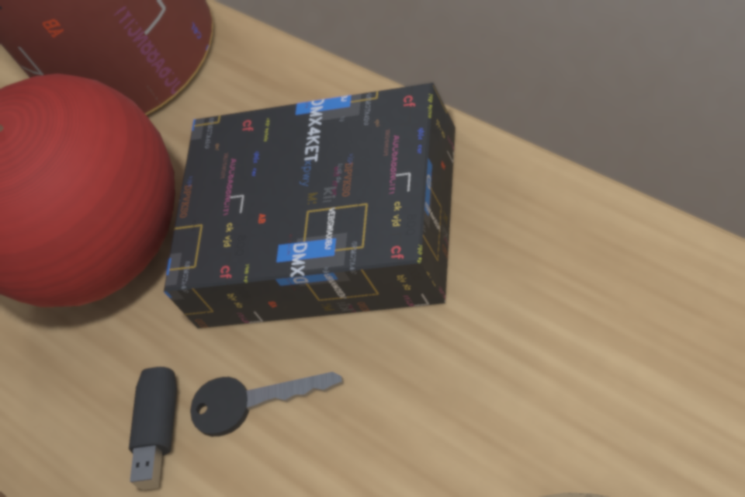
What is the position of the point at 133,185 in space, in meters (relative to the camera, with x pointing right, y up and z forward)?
(-0.079, 0.021, 0.472)

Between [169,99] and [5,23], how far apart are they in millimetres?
71

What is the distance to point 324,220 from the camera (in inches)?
18.28

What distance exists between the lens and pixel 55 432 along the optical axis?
0.492 meters

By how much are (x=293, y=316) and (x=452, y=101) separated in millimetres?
466

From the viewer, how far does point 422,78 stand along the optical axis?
92.4 cm

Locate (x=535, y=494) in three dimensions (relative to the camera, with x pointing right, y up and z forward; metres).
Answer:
(0.048, -0.072, 0.421)

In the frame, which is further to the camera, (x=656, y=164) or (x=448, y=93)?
(x=448, y=93)

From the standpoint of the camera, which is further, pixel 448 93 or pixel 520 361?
pixel 448 93

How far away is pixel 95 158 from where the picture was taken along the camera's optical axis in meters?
0.465

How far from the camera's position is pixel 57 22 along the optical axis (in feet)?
1.658

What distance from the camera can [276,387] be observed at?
0.468 metres

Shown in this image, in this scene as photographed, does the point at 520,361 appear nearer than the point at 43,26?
Yes

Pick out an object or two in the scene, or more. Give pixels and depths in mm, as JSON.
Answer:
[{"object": "box", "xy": [315, 210], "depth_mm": 468}]

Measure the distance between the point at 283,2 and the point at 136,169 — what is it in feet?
1.705

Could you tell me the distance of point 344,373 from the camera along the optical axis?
0.465 meters

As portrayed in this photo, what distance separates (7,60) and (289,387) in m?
0.224

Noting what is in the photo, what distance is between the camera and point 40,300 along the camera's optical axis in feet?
1.589
